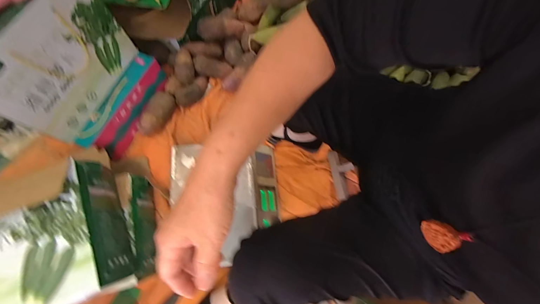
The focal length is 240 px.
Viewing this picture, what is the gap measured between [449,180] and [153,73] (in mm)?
813

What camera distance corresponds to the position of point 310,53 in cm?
21.9

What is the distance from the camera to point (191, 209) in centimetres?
20.0

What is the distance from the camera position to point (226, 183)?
20.9 cm

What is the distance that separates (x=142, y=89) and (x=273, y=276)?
0.695 metres

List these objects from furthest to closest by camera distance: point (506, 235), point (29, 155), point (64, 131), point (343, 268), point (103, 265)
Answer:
point (29, 155) > point (64, 131) > point (103, 265) > point (343, 268) > point (506, 235)

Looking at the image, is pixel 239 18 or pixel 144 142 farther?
pixel 239 18

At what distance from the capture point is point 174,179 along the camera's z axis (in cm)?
67.0

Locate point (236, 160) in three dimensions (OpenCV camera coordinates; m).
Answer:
(-0.030, 0.008, 0.212)

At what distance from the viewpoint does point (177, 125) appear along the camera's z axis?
80.6 centimetres

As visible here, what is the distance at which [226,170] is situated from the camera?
0.679 feet

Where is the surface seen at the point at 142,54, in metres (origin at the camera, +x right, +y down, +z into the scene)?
(-0.407, -0.309, 0.752)

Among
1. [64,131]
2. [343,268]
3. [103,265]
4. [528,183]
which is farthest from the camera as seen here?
[64,131]

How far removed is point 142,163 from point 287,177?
1.579ft

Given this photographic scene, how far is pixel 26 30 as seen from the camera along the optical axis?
0.483 m

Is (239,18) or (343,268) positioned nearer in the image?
(343,268)

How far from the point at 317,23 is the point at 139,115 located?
74.4 centimetres

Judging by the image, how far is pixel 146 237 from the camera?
0.634 m

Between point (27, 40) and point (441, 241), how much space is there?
798mm

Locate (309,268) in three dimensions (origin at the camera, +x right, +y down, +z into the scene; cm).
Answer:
(5.3, 15.6, 31.6)

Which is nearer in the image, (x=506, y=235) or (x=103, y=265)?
(x=506, y=235)

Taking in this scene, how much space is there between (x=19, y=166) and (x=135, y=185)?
46.9cm

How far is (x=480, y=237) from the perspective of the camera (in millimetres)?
217
